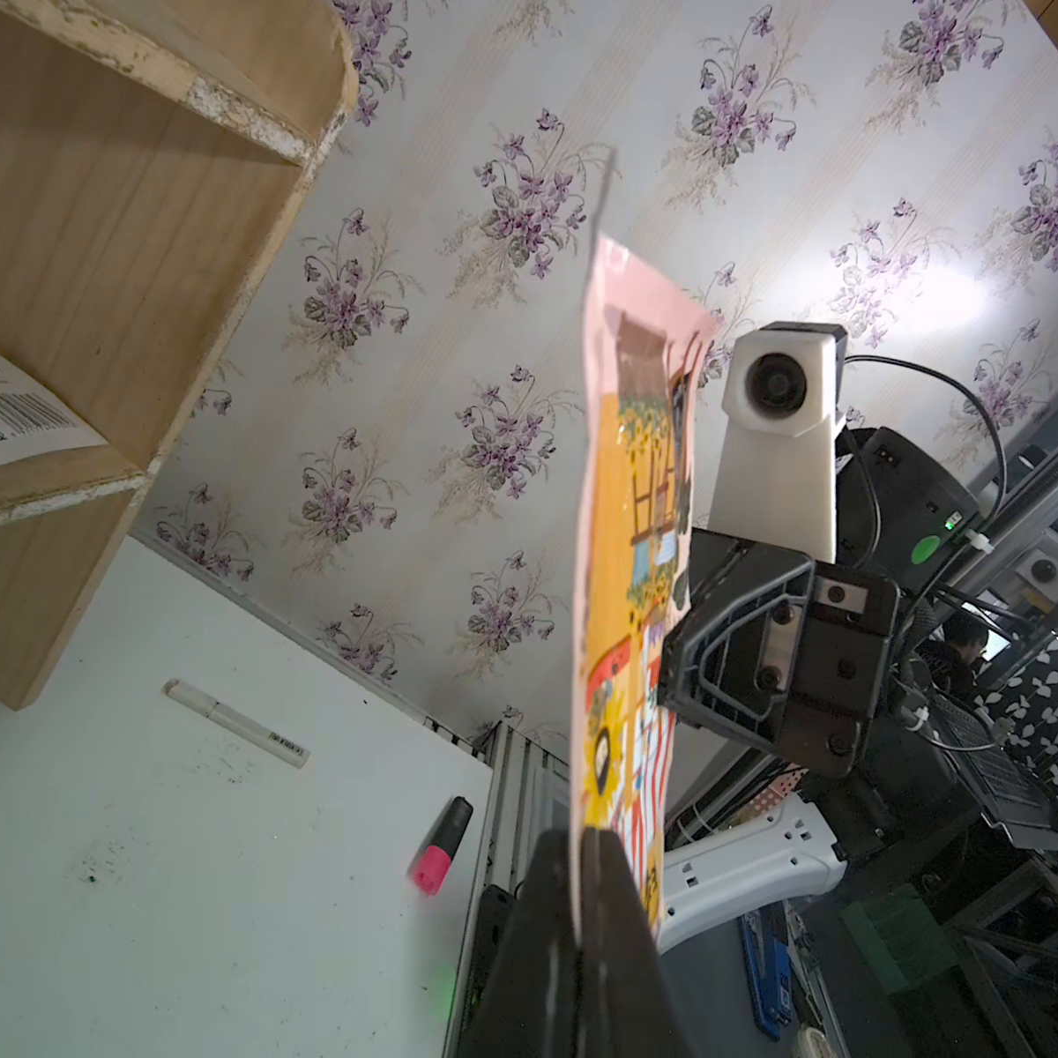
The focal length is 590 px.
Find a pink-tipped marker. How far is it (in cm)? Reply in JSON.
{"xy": [448, 835], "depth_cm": 58.6}
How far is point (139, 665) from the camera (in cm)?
51.2
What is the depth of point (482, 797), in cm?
66.8
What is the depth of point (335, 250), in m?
0.618
